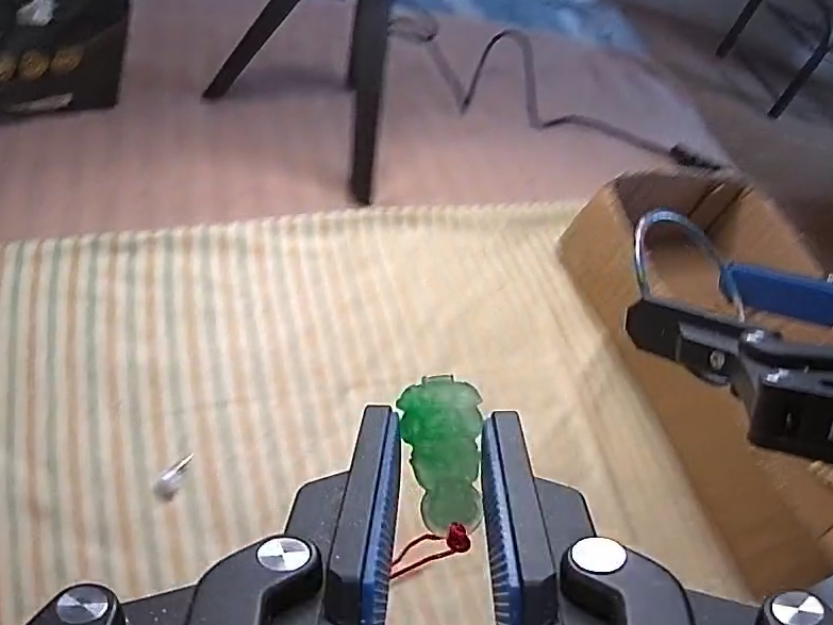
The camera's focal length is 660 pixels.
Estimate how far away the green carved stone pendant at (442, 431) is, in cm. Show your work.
Actual size ~ 3.0 cm
Opposite edges: (434, 376), (458, 527)
Size in pixels = sqrt((458 - 434)**2 + (527 - 376)**2) = 153 px
Distance from the camera = focal length * actual size / size in pixels = 660 * 3.0 / 153 = 12.9 cm
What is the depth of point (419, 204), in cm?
41.2
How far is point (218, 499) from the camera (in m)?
0.24
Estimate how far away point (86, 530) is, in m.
0.21
